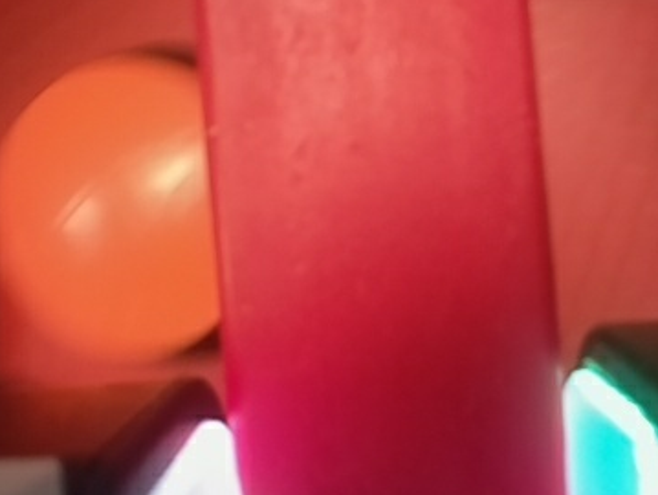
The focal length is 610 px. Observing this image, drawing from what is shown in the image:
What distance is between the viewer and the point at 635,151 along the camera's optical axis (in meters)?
0.145

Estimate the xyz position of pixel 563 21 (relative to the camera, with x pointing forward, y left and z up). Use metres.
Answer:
(0.146, -0.060, 0.058)

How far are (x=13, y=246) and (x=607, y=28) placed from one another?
0.156m

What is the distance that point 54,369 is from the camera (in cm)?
18.7

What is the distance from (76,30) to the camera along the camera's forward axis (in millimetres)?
175

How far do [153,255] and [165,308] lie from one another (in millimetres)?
13

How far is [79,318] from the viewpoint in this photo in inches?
5.90

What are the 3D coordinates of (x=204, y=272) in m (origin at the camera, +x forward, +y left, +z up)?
(0.143, 0.029, -0.006)

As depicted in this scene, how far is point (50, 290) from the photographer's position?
15.0cm

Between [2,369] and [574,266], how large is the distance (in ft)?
0.557

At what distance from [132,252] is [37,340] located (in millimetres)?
66

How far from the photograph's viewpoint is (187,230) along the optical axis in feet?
0.463

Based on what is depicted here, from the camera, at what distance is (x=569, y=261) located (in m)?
0.152

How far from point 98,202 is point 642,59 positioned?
137 mm

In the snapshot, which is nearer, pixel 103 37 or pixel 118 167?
pixel 118 167

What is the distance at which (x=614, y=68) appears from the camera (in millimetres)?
144

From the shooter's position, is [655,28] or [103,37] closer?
[655,28]

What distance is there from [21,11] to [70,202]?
0.244 feet

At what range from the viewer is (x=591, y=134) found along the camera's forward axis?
147mm

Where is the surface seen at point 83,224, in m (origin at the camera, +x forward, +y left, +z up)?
(0.144, 0.056, 0.005)
